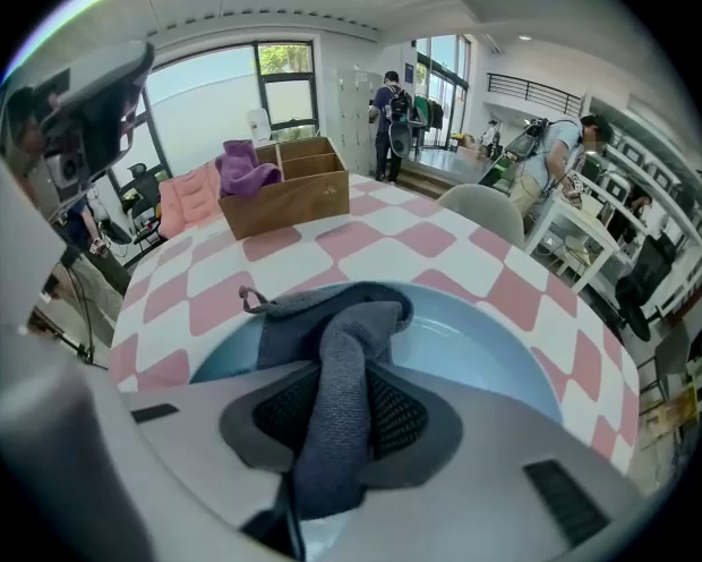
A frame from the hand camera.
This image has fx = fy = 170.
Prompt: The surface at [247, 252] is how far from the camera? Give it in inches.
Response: 8.7 in

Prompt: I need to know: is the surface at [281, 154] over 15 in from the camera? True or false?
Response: False

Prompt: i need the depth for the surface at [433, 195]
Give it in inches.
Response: 90.4 in

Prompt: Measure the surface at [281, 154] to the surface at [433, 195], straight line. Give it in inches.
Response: 105.6 in

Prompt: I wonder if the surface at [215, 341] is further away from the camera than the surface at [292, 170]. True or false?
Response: False

